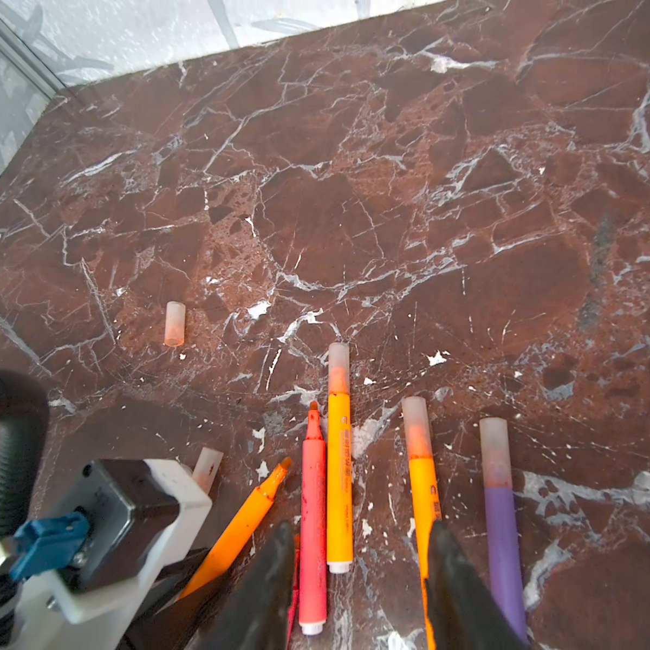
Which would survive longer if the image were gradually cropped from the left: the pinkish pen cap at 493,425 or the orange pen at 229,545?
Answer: The pinkish pen cap.
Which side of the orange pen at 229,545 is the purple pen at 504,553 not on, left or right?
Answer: Left.
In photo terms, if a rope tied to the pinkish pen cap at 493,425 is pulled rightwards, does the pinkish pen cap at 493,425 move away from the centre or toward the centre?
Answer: Away from the centre.
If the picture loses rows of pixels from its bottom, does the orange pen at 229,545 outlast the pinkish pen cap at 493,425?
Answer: No.
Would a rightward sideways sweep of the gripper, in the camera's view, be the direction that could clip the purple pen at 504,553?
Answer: Yes.
